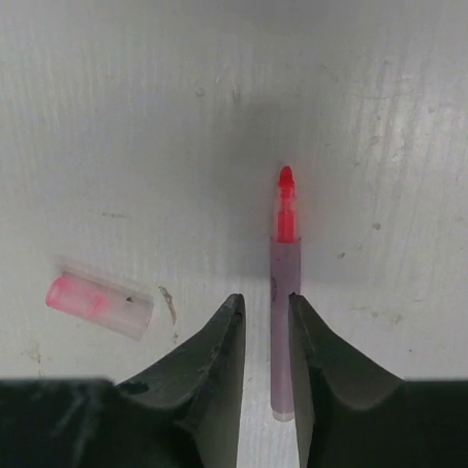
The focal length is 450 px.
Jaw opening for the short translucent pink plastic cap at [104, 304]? 1.5 cm
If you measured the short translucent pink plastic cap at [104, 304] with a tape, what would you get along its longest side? 3.9 cm
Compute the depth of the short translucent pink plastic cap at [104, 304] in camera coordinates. 17.0 cm
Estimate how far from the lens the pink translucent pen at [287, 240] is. 15.9 cm
